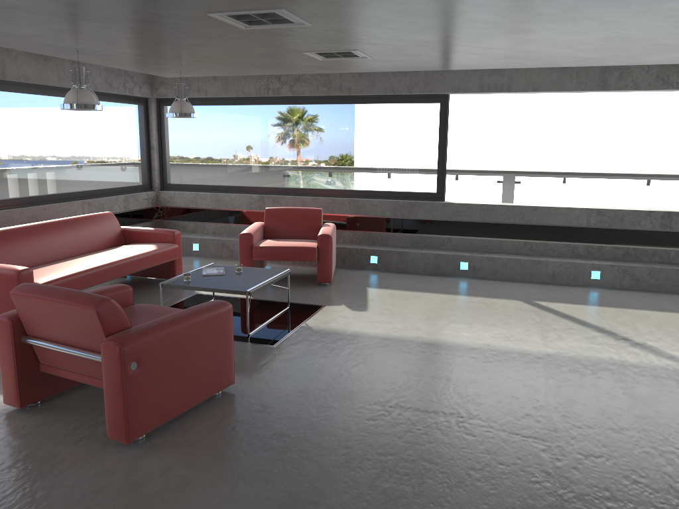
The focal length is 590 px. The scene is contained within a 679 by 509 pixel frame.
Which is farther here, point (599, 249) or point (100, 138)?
point (100, 138)

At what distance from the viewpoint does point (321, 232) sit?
738cm

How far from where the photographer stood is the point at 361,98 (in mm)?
8542

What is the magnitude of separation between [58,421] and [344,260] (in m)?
5.16

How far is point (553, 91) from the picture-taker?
7.64 metres

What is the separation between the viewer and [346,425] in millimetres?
3786

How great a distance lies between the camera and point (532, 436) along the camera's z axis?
12.0ft

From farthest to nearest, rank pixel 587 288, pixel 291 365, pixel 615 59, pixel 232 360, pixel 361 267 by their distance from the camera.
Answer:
pixel 361 267 > pixel 587 288 > pixel 615 59 > pixel 291 365 > pixel 232 360

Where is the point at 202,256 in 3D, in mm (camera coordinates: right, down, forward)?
(-2146, 36, 9214)

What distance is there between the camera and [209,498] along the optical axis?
2995 mm

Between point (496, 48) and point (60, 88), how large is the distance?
5.59 metres

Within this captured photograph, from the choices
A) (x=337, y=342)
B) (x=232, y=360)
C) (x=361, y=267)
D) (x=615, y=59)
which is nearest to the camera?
(x=232, y=360)

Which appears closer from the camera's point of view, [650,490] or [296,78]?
[650,490]

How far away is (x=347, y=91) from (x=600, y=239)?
4018mm

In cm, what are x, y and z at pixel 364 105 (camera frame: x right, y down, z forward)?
(36, -218, 860)

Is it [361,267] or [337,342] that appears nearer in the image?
[337,342]

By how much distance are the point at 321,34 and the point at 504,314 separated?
11.3ft

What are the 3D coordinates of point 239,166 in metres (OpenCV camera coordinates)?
(-1.59, -1.40, 9.38)

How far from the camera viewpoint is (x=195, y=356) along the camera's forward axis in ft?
12.7

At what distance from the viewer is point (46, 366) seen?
394cm

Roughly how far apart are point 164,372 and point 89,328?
52 cm

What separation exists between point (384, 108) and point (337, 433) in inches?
231

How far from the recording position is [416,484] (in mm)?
3134
